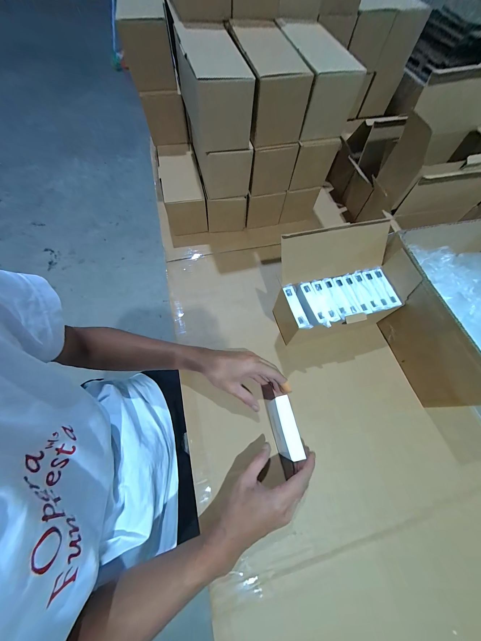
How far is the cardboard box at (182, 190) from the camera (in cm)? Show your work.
Endpoints: (174, 145), (190, 234)
Physical size: about 23.9 cm
Apparent size = sqrt((190 - 174)^2 + (234 - 145)^2) = 90 px
Focal length: about 220 px
Distance = focal length * physical size / apparent size = 220 * 23.9 / 90 = 58.4 cm
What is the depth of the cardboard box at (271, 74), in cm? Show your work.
Endpoints: (265, 21), (290, 144)
Physical size: about 24.2 cm
Apparent size = sqrt((290 - 265)^2 + (144 - 21)^2) = 126 px
Distance = focal length * physical size / apparent size = 220 * 24.2 / 126 = 42.3 cm
